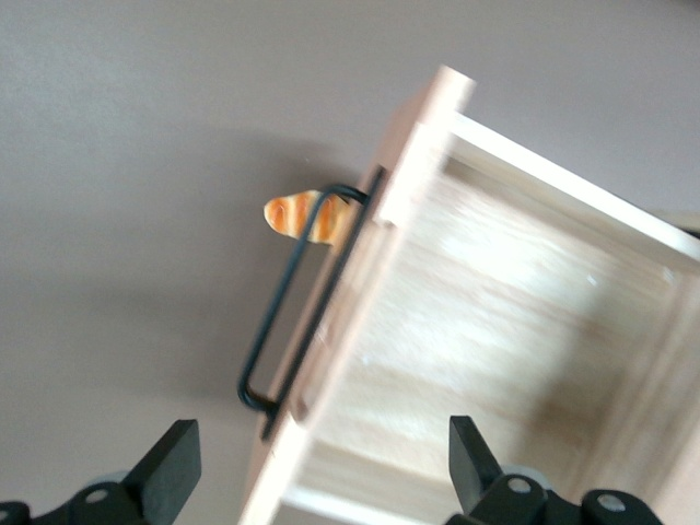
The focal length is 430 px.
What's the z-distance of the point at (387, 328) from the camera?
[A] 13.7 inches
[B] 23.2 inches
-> [A]
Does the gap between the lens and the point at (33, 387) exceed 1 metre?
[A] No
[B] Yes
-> [A]
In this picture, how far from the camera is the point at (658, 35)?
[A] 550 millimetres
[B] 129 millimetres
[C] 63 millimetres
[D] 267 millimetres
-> [A]
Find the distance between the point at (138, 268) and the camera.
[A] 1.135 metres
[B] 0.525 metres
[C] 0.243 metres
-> [B]
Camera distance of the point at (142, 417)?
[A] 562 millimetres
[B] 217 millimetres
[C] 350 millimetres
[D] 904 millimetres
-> [A]
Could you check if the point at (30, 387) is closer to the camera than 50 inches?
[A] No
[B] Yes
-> [B]
